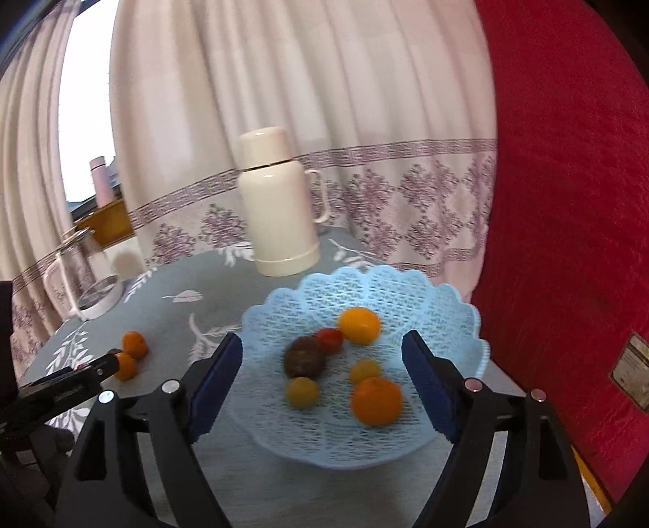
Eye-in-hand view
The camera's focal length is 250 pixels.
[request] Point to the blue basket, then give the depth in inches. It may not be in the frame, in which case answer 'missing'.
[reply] (406, 293), 10 in
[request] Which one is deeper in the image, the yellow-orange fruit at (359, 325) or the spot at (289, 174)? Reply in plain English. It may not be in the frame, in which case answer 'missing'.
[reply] Probably the spot at (289, 174).
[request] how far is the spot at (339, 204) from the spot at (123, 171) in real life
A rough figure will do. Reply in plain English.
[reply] It's about 23 in.
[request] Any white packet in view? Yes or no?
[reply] No
